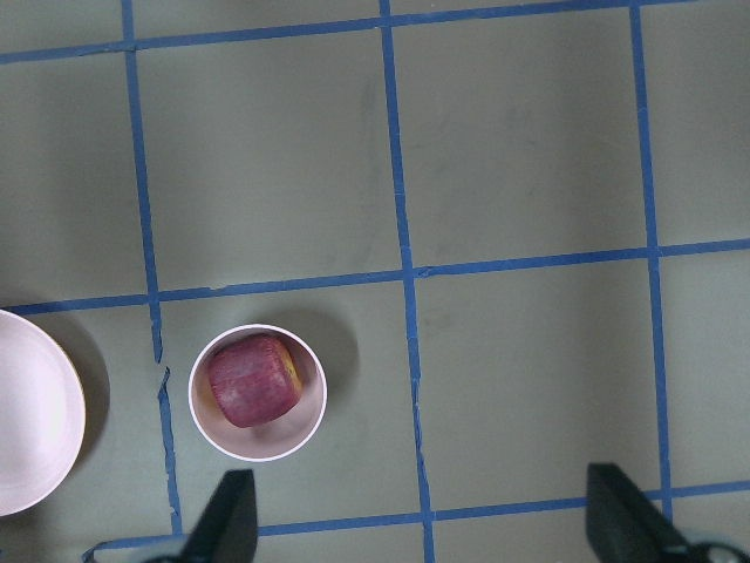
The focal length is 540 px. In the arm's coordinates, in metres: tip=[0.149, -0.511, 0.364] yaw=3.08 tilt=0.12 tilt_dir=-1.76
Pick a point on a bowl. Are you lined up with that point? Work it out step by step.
Bowl: at (277, 439)
Where the gripper would land: (388, 351)
Offset right in the image ≈ -0.104 m
Offset up in the image ≈ -0.075 m
Image right, in the arm's axes = (cos(yaw), sin(yaw)) = (cos(3.08), sin(3.08)) = (-0.998, 0.062)
Image up, in the arm's axes = (-sin(yaw), cos(yaw)) = (-0.062, -0.998)
Move = offset right × image right + offset up × image up = -0.104 × (-0.998, 0.062) + (-0.075) × (-0.062, -0.998) = (0.108, 0.068) m
New position = tip + move = (0.149, -0.511) + (0.108, 0.068) = (0.257, -0.443) m
Length of the move = √(0.108² + 0.068²) = 0.128 m
Lined up (within 0.02 m)? 0.128 ≥ 0.02, so no
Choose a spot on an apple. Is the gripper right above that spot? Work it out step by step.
Apple: at (256, 386)
Where the gripper would land: (388, 351)
Offset right in the image ≈ -0.116 m
Offset up in the image ≈ -0.022 m
Image right, in the arm's axes = (cos(yaw), sin(yaw)) = (cos(3.08), sin(3.08)) = (-0.998, 0.062)
Image up, in the arm's axes = (-sin(yaw), cos(yaw)) = (-0.062, -0.998)
Move = offset right × image right + offset up × image up = -0.116 × (-0.998, 0.062) + (-0.022) × (-0.062, -0.998) = (0.117, 0.015) m
New position = tip + move = (0.149, -0.511) + (0.117, 0.015) = (0.266, -0.496) m
Length of the move = √(0.117² + 0.015²) = 0.118 m
Lined up (within 0.02 m)? 0.118 ≥ 0.02, so no
